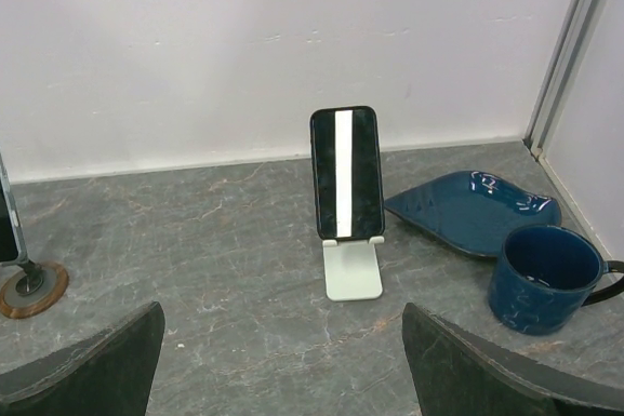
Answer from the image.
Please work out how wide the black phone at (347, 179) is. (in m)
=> About 0.073 metres
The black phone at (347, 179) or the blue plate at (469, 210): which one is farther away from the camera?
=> The blue plate
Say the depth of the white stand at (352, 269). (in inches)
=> About 20.6 inches
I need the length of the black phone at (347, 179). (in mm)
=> About 146 millimetres
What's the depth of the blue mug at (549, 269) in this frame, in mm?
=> About 456 millimetres
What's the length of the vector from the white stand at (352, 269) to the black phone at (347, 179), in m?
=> About 0.116 metres
